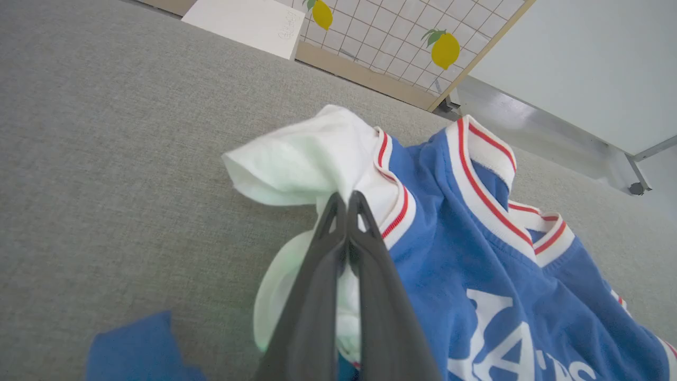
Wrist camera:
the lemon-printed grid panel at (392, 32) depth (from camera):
668 millimeters.
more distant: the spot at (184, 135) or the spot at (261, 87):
The spot at (261, 87).
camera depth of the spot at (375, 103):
250 millimeters.
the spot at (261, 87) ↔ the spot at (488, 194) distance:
192 millimeters.
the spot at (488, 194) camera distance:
186 millimeters.
